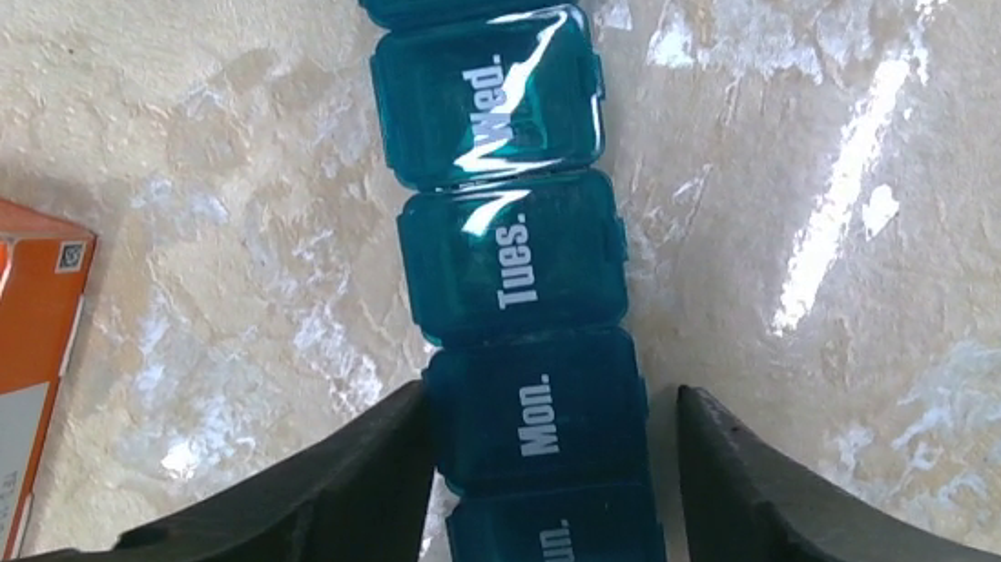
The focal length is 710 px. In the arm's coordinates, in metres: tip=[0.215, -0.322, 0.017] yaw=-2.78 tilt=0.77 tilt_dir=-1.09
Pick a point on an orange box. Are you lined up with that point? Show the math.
Orange box: at (46, 252)
Where the gripper would land if it went straight down: (555, 404)
Error right in the image ≈ -0.104 m
Error up in the image ≈ 0.031 m
Image right, in the arm's axes = (cos(yaw), sin(yaw)) = (cos(-2.78), sin(-2.78)) = (-0.935, -0.354)
Image up, in the arm's axes = (-sin(yaw), cos(yaw)) = (0.354, -0.935)
Move = error right × image right + error up × image up = -0.104 × (-0.935, -0.354) + 0.031 × (0.354, -0.935) = (0.108, 0.008) m
New position = tip + move = (0.215, -0.322) + (0.108, 0.008) = (0.323, -0.314) m
Distance to move = √(0.108² + 0.008²) = 0.108 m
Lined up (within 0.02 m)? 0.108 ≥ 0.02, so no
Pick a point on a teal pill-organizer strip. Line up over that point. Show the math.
Teal pill-organizer strip: at (484, 99)
Where the gripper would land if it went straight down: (555, 404)
Error right in the image ≈ -0.010 m
Error up in the image ≈ 0.059 m
Image right, in the arm's axes = (cos(yaw), sin(yaw)) = (cos(-2.78), sin(-2.78)) = (-0.935, -0.354)
Image up, in the arm's axes = (-sin(yaw), cos(yaw)) = (0.354, -0.935)
Move = error right × image right + error up × image up = -0.010 × (-0.935, -0.354) + 0.059 × (0.354, -0.935) = (0.030, -0.052) m
New position = tip + move = (0.215, -0.322) + (0.030, -0.052) = (0.245, -0.374) m
Distance to move = √(0.030² + (-0.052)²) = 0.060 m
Lined up before moving (within 0.02 m)? 0.060 ≥ 0.02, so no
